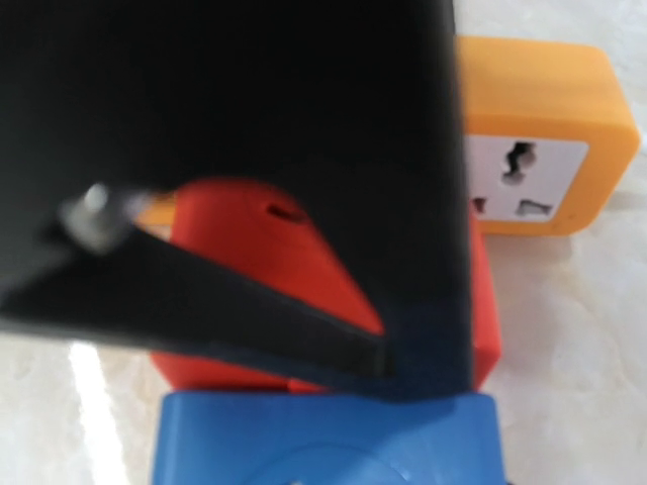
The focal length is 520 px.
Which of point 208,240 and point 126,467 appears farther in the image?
point 126,467

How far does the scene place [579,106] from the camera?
11.1 centimetres

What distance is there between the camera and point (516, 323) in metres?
0.146

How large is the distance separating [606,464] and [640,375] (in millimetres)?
29

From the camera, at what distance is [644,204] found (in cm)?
16.1

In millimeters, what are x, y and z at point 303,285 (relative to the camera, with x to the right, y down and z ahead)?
(-3, 7, 88)

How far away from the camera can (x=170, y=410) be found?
7.9cm

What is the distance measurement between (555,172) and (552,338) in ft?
0.166

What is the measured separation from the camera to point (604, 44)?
19.8 centimetres

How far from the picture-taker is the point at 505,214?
14.3 cm

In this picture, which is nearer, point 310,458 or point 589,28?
point 310,458

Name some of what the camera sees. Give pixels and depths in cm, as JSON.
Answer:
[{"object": "orange cube", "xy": [536, 131], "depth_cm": 11.3}, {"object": "blue cube", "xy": [324, 440], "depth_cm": 7.7}, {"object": "red cube", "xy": [253, 263], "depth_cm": 8.8}]

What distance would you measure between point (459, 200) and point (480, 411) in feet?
0.200

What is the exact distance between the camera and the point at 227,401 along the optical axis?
0.079m

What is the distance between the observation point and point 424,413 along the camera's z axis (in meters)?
0.079

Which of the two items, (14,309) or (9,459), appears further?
(9,459)

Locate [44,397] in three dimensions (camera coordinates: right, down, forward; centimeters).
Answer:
(-8.5, 4.8, 14.5)

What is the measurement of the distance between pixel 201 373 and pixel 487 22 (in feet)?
0.638
